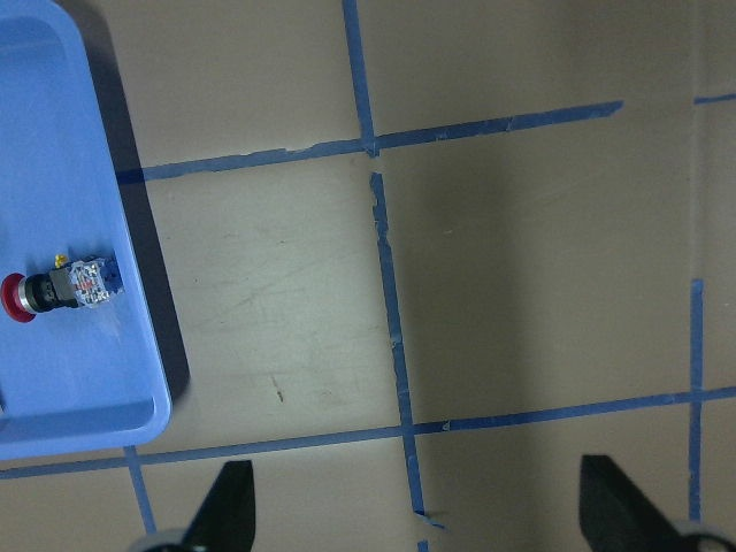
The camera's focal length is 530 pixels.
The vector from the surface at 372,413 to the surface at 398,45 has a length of 28.7 cm.
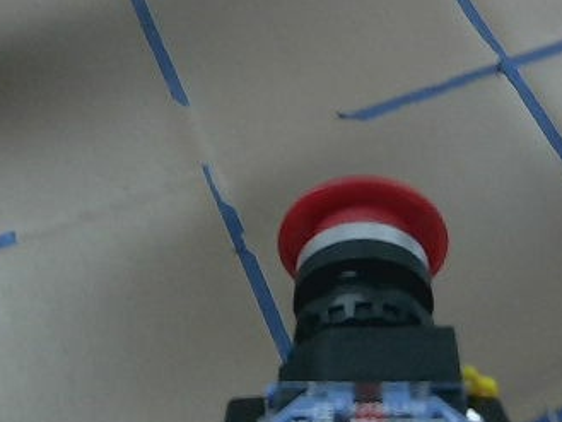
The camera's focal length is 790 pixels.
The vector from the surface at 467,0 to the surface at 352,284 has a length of 50.1 cm.
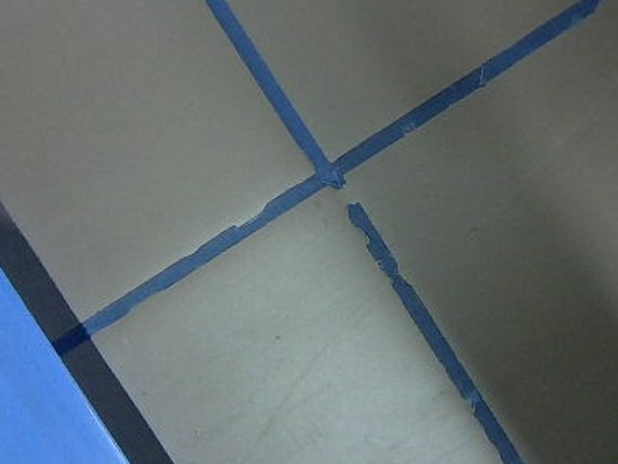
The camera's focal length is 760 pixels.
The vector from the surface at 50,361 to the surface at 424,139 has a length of 24.3 cm.
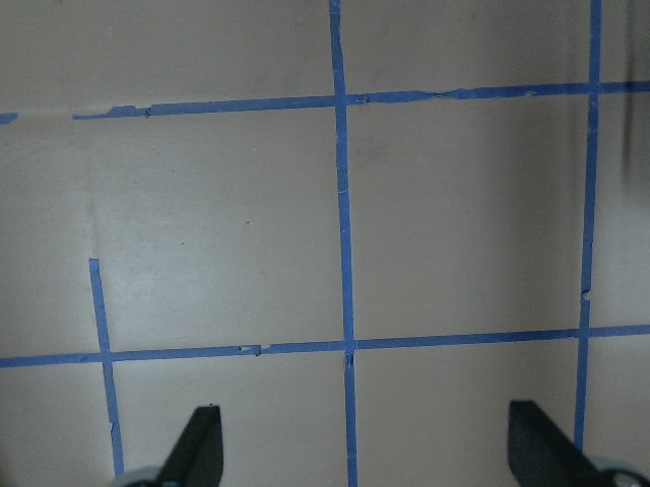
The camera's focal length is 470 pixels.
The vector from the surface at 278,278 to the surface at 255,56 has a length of 20.9 cm.
